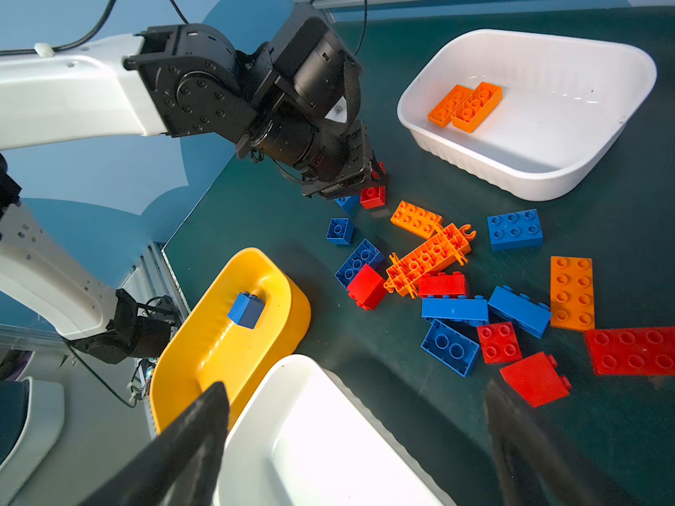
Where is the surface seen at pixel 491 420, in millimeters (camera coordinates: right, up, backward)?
(49, -49, -92)

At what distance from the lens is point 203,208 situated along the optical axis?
27.56 inches

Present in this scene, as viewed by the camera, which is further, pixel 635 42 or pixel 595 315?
pixel 635 42

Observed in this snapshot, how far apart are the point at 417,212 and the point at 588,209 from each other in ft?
0.588

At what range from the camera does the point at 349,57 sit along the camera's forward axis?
233mm

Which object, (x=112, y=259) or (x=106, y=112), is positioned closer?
(x=106, y=112)

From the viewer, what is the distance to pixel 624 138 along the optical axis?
28.2cm

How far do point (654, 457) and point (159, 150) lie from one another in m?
0.878

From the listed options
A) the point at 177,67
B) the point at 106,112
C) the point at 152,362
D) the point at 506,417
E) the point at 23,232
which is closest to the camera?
the point at 506,417

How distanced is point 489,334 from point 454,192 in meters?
0.175

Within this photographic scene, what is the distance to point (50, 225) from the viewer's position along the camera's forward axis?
24.75 inches

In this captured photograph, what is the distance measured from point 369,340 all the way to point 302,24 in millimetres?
310

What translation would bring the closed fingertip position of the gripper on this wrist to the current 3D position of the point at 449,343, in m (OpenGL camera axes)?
(0.113, -0.042, -0.198)

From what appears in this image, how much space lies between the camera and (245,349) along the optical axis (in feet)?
1.477

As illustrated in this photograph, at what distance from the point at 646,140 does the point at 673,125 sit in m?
0.024

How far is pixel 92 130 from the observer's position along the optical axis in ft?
0.804

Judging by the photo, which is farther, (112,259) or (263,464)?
(112,259)

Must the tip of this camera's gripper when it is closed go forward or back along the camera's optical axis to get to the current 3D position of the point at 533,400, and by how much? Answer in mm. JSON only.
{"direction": "forward", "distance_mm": 133}

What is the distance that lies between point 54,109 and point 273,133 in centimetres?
16.8

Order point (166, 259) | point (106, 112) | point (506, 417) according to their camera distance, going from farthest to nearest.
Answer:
point (166, 259) > point (106, 112) > point (506, 417)

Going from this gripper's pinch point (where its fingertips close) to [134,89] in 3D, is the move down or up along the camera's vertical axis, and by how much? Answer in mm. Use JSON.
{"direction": "up", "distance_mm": 163}

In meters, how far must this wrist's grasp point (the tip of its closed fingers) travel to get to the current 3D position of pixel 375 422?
0.228

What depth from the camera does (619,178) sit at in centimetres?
27.3

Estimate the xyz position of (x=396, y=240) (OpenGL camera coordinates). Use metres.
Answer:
(0.082, 0.018, -0.385)

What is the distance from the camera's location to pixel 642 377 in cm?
22.2

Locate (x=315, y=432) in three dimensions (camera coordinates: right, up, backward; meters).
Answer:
(-0.024, -0.192, -0.345)

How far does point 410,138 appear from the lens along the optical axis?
0.439 meters
